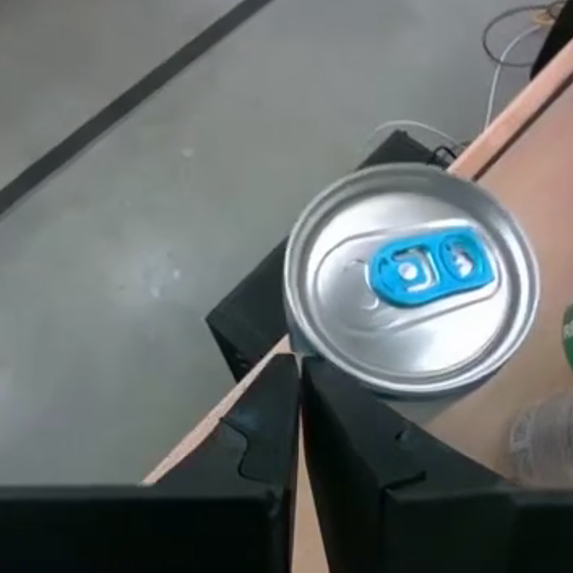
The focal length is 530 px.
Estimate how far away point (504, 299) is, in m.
0.105
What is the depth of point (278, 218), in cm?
136.7
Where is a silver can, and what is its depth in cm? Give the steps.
Position in the image: (411, 273)
Opposite edges: (296, 223), (524, 337)
Span in the image = sqrt((524 - 296)^2 + (337 - 223)^2) = 255 px
True span ≈ 5.1 cm
Depth = focal length * true span / span in the image = 530 * 5.1 / 255 = 10.6 cm
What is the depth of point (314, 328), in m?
0.106
